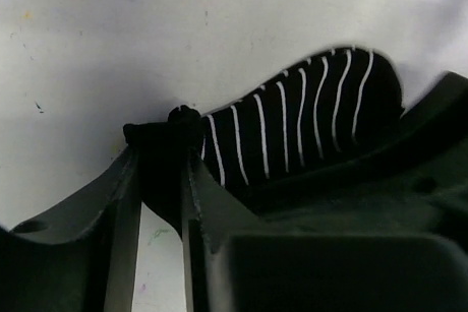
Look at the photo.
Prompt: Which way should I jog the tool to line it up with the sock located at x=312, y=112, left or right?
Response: right

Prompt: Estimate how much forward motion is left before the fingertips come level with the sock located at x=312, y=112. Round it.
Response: about 0.03 metres

